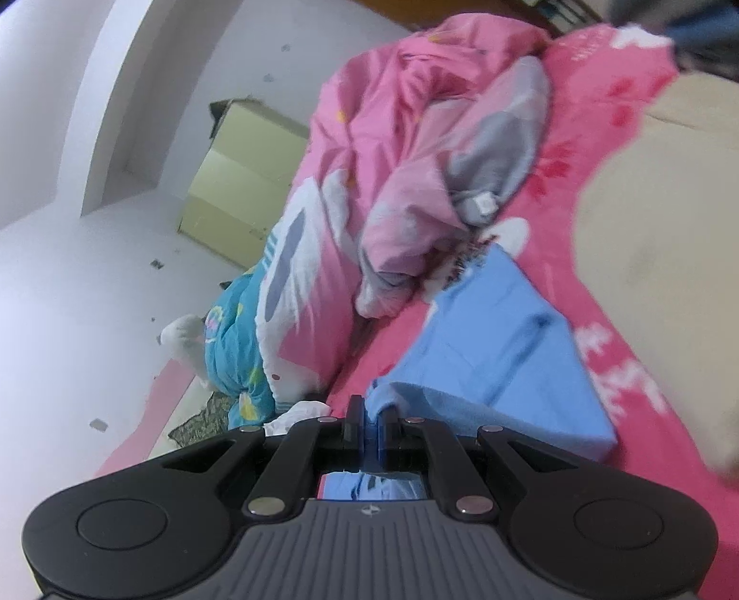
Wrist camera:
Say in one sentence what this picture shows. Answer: A black gripper is in front of a piece of blue cloth lying on a patterned pink sheet, with rumpled bedding behind it.
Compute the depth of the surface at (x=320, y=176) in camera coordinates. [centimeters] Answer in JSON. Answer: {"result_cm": 75.4}
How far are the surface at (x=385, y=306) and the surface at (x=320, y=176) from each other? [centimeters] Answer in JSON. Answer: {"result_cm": 32.4}
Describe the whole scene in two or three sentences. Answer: The view is tilted and shows a bright pink sheet with a floral pattern, with blue cloth and a heap of multicoloured bedding on it. Pale walls fill the left side, and a large plain beige surface is at the right. A black gripper stretches across the bottom of the picture.
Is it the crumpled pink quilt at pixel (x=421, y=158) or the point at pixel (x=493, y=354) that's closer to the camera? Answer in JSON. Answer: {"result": "point at pixel (x=493, y=354)"}
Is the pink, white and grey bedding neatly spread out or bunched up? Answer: Bunched up
